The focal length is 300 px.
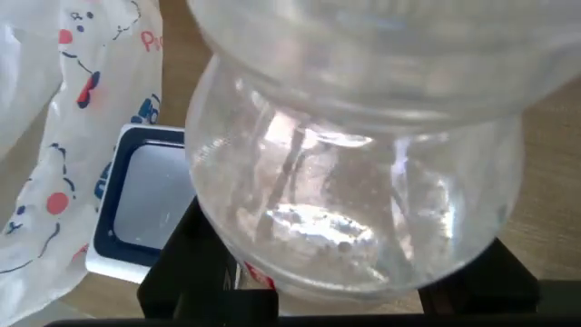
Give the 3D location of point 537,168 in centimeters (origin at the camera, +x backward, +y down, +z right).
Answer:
(-23.2, 0.5, 19.6)

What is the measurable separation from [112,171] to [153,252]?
0.242ft

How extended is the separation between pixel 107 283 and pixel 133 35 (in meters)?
0.229

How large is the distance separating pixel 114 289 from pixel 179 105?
19.1cm

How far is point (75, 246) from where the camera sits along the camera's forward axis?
242 mm

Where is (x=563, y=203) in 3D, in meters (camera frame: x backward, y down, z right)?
(-0.222, 0.031, 0.206)

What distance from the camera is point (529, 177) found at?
0.232 meters

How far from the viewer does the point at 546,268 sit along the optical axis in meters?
0.211

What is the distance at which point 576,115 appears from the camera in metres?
0.239

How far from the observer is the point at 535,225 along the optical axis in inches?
8.68

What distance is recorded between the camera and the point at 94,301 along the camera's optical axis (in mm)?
273

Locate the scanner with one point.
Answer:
(149,204)

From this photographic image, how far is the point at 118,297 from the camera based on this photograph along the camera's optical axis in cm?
27.2

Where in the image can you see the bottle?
(353, 182)

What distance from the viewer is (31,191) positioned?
0.199 metres

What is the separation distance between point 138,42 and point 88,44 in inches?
1.68
